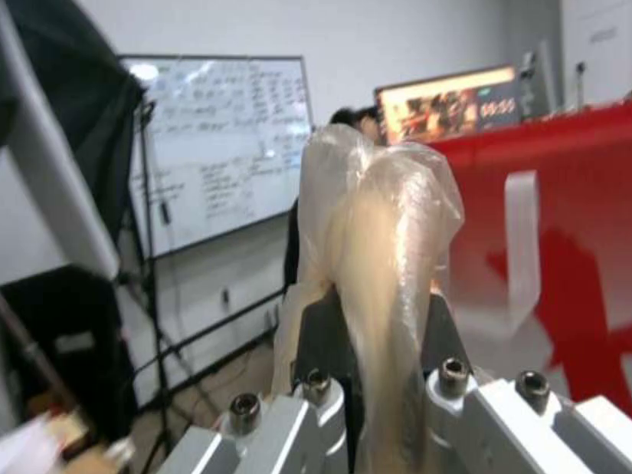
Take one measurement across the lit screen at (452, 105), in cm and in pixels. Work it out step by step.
Physical span: about 58.2 cm
Endpoints: (383, 117), (519, 94)
Span in the image = sqrt((519 - 383)^2 + (117 - 94)^2) = 138 px
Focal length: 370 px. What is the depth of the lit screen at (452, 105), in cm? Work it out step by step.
Depth = focal length * physical span / span in the image = 370 * 58.2 / 138 = 156.0 cm
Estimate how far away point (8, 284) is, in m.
2.012
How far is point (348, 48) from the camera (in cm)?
336.1
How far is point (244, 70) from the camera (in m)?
2.597
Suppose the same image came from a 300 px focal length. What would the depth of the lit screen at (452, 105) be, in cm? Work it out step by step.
Depth = focal length * physical span / span in the image = 300 * 58.2 / 138 = 126.5 cm
